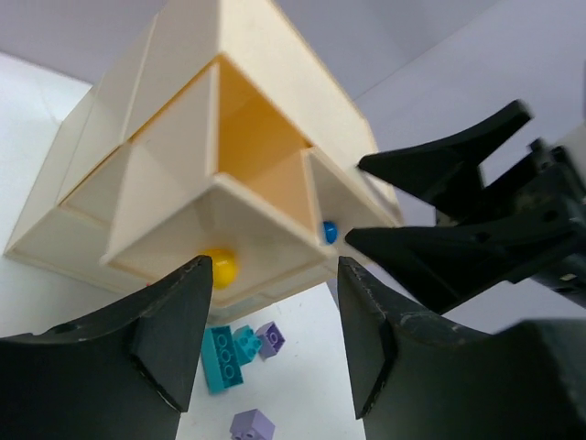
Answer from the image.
Q: If the yellow knob at pixel x=224, y=265 and the lilac brick at pixel x=251, y=425 were towed in a line straight toward the camera, would the lilac brick at pixel x=251, y=425 be in front?
A: No.
Q: If someone wrongly assumed the lilac brick at pixel x=251, y=425 and the yellow knob at pixel x=224, y=265 were equally far from the camera, would they underestimate or overestimate how big the lilac brick at pixel x=251, y=425 is compared with the yellow knob at pixel x=224, y=265?
A: Underestimate.
